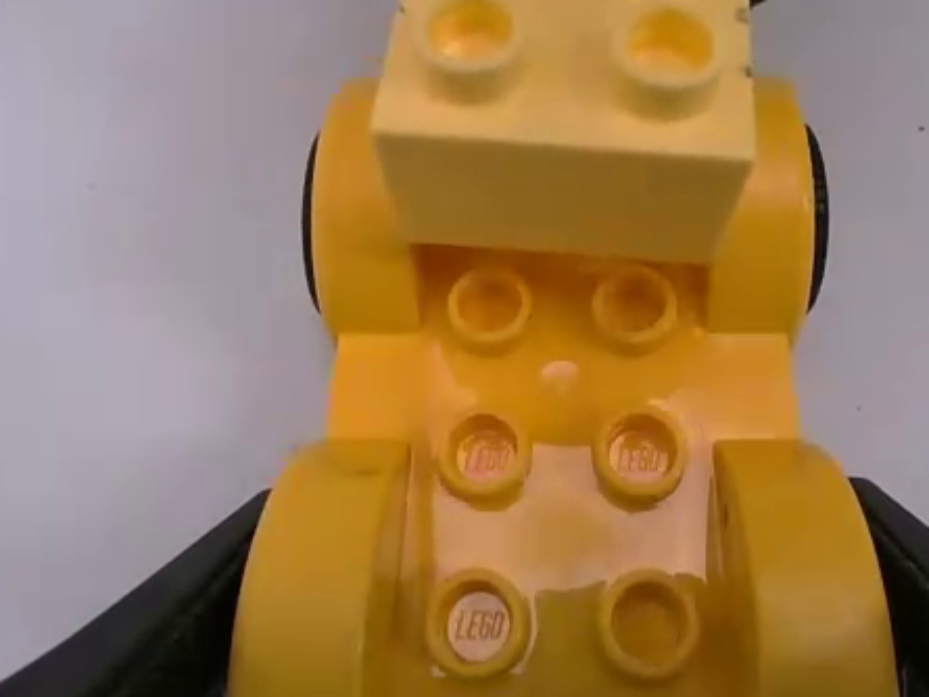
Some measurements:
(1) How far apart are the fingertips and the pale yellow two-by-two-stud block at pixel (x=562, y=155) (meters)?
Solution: 0.049
